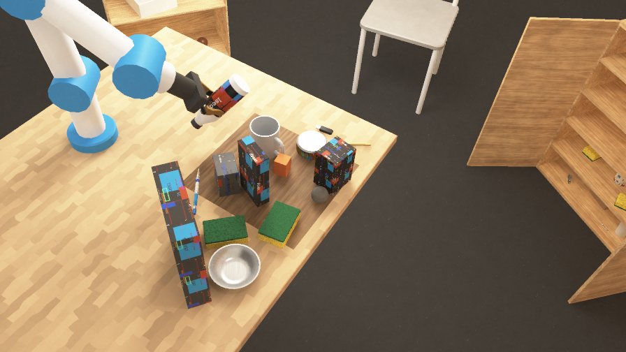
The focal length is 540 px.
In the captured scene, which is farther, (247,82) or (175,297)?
(247,82)

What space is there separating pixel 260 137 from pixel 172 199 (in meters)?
0.418

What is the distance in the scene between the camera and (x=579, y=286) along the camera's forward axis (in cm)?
233.9

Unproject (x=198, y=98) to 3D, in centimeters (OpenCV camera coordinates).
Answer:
(-27.5, -18.5, 128.2)

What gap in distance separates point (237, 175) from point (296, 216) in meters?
0.179

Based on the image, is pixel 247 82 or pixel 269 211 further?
pixel 247 82

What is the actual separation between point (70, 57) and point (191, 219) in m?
0.546

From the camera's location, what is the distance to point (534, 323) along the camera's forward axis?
2.211m

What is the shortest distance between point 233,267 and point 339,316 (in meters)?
1.045

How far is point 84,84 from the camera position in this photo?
1.289 meters

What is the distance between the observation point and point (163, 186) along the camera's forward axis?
1048 millimetres

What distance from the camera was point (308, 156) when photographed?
1.461m

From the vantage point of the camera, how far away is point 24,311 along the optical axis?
3.766 feet

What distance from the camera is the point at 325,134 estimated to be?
154.1cm

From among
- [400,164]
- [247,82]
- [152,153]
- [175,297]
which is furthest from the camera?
[400,164]

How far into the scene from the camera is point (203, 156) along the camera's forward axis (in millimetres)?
1458

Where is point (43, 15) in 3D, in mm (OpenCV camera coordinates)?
(-564, -336, 1122)

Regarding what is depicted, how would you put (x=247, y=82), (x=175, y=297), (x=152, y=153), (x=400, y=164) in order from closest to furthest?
(x=175, y=297), (x=152, y=153), (x=247, y=82), (x=400, y=164)

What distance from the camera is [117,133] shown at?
1480mm

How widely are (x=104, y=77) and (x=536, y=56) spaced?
167.9 cm

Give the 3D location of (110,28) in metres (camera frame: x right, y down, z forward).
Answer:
(-0.432, -0.314, 1.145)

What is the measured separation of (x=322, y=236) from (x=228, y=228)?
0.754ft

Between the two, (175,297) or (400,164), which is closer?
(175,297)
